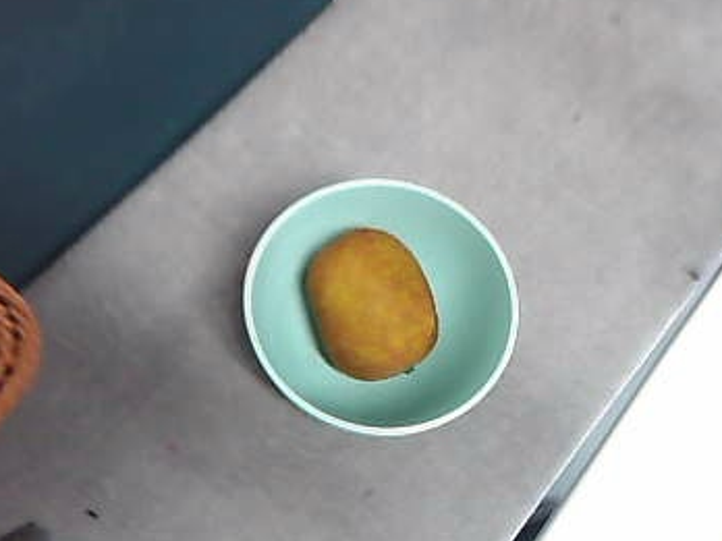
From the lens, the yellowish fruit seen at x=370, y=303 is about 42.8 cm away.
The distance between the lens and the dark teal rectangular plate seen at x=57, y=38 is 51.1 cm.
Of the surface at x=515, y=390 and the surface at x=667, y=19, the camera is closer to the surface at x=515, y=390.
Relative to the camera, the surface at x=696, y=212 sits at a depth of 50.9 cm.
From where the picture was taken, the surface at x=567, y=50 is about 54.6 cm away.
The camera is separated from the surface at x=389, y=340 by 42.6 cm.
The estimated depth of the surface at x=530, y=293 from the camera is 48.3 cm.
